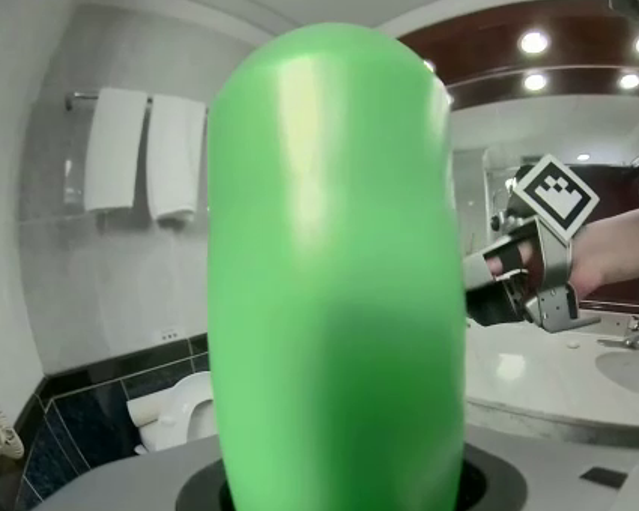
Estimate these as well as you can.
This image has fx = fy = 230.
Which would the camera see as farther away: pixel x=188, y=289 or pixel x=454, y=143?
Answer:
pixel x=454, y=143
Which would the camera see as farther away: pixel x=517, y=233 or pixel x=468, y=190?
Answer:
pixel x=468, y=190
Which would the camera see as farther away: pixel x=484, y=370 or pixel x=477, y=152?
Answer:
pixel x=477, y=152
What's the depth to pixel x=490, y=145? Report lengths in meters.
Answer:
1.90 meters
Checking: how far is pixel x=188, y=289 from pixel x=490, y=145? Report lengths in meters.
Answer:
2.80 meters
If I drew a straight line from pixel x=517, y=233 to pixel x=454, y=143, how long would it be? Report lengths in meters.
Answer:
2.50 meters
